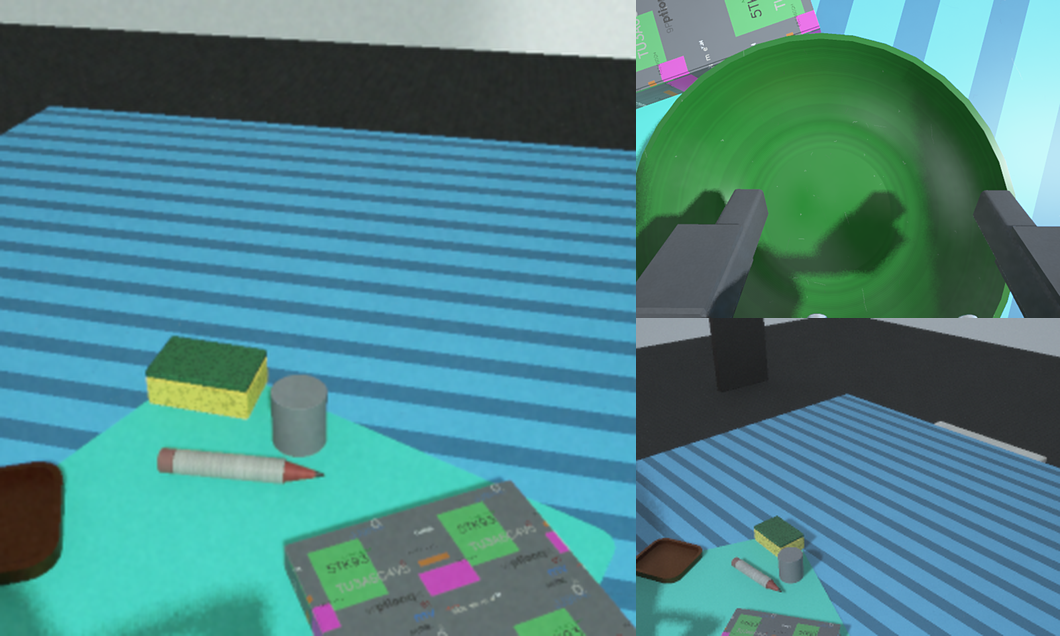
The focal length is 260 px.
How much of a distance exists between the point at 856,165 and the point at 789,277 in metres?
0.082

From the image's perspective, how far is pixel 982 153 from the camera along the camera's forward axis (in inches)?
4.99

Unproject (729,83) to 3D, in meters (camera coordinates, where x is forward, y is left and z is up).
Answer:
(0.138, 0.063, 0.040)

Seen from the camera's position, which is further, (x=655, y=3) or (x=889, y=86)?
(x=655, y=3)

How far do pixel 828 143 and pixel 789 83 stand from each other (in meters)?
0.043

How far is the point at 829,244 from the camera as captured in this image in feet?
0.540

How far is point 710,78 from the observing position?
0.429 ft

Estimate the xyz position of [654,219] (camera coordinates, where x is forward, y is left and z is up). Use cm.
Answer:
(13.6, 10.1, -3.1)

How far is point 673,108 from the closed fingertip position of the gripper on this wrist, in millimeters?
108

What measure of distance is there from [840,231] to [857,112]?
0.248 ft

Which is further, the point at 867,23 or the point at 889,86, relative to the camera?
the point at 867,23

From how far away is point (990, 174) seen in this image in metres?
0.126

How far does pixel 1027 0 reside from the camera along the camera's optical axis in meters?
0.174

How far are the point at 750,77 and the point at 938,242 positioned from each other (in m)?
0.139

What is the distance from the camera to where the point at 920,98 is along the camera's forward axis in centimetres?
13.8

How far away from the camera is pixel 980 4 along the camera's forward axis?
0.175 metres

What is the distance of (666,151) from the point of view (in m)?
0.135

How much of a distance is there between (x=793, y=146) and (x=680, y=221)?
76 mm

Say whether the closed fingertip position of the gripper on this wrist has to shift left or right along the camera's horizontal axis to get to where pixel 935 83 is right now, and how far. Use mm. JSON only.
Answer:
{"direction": "right", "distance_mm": 32}

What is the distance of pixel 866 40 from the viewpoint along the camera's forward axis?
127 millimetres

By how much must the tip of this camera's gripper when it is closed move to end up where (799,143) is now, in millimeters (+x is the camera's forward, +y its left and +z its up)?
(53, 42, 29)

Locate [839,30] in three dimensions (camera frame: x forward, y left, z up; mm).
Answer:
(179, 6, 88)

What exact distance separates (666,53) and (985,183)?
19.8 cm

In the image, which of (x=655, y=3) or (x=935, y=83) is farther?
(x=655, y=3)
